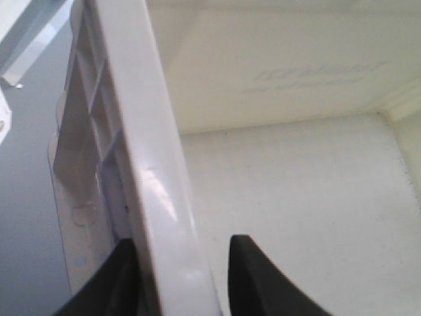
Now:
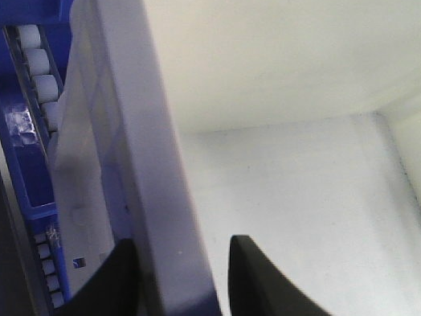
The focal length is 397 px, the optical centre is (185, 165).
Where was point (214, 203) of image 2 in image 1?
[214, 203]
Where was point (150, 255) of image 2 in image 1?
moved
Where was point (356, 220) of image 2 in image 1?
[357, 220]
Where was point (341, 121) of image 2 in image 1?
[342, 120]
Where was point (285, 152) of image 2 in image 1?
[286, 151]
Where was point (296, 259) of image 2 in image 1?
[298, 259]
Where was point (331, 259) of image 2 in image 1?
[332, 259]
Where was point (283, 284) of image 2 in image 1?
on the gripper
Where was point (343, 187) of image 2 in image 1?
[345, 187]
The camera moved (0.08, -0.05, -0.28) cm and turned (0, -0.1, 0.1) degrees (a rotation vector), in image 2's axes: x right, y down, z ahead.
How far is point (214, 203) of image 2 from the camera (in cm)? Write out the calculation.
Same point in image 1: (214, 203)
Lens distortion: small
Without the rotation = (214, 203) rotated by (0, 0.1, -0.1) degrees = (215, 203)
Parallax in x = 215 - 214 = 1 px, too small to triangulate
Depth by eye ≈ 32.9 cm
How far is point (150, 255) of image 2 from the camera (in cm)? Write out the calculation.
Same point in image 1: it moved, so can't triangulate
Depth by eye ≈ 10.0 cm
